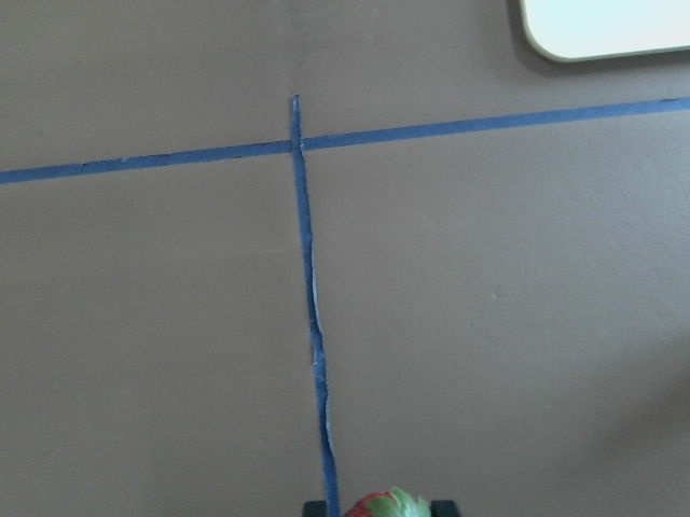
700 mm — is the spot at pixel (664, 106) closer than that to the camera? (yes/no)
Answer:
Yes
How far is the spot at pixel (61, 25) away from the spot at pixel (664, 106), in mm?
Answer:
Approximately 484 mm.
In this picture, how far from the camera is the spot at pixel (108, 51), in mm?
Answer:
I'd estimate 390 mm.
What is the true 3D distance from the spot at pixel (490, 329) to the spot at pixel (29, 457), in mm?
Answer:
Just about 358 mm.
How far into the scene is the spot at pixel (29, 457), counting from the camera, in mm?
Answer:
About 369 mm.
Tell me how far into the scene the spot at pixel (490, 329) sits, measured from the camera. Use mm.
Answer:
387 mm or so.
